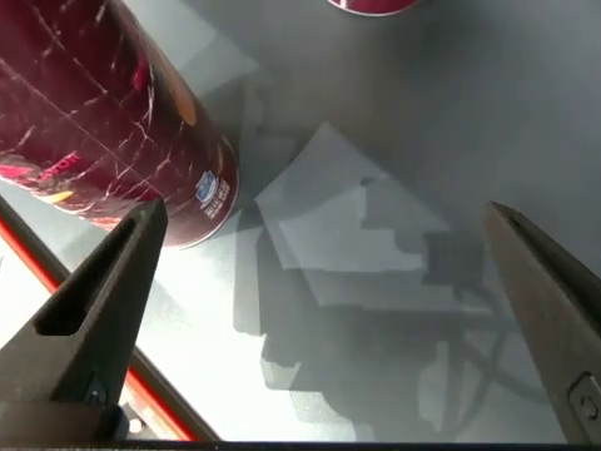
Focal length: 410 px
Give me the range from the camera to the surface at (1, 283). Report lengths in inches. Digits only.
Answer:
8.2
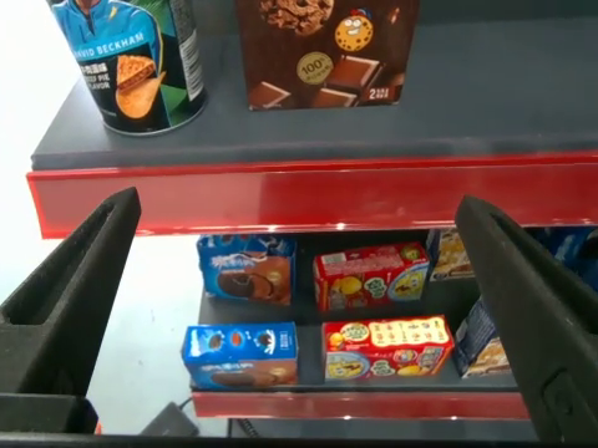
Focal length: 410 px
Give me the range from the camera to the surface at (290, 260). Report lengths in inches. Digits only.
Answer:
21.0
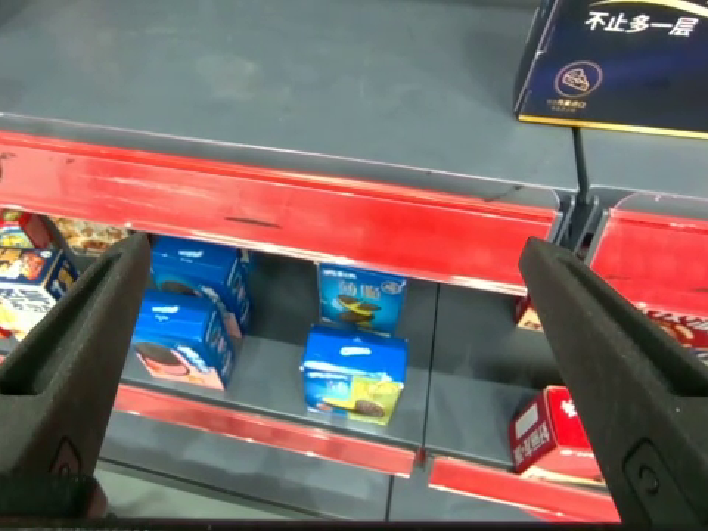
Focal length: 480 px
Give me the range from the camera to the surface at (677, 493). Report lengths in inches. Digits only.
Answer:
3.0
